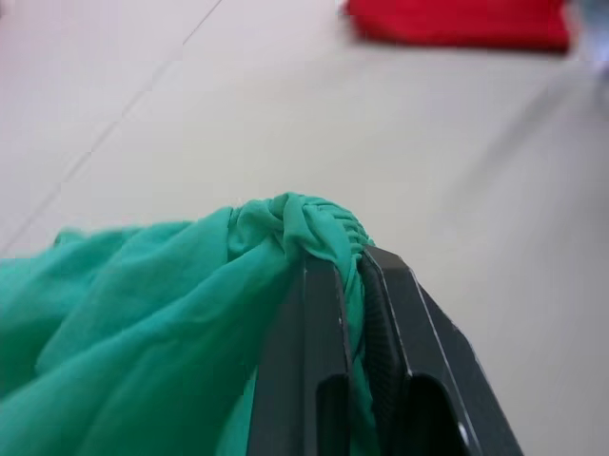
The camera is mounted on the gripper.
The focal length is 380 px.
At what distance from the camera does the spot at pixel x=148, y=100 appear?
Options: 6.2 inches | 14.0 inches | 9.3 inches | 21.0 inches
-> 14.0 inches
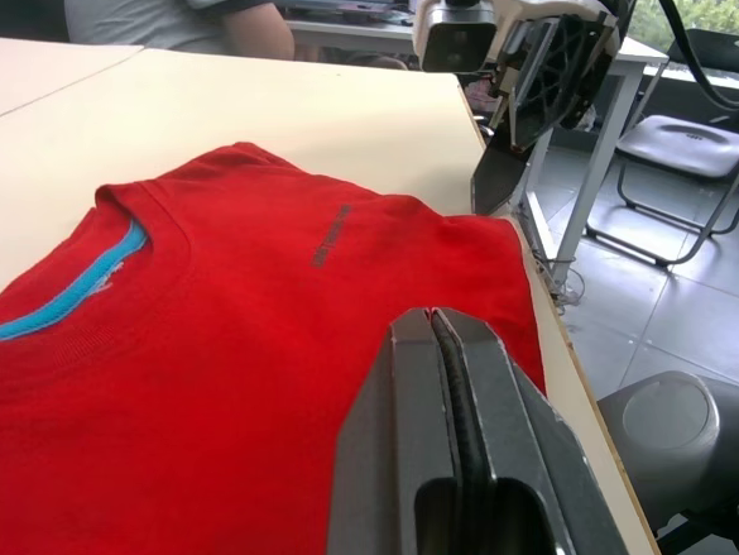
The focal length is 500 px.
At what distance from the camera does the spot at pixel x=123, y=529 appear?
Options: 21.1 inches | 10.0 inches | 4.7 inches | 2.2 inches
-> 4.7 inches
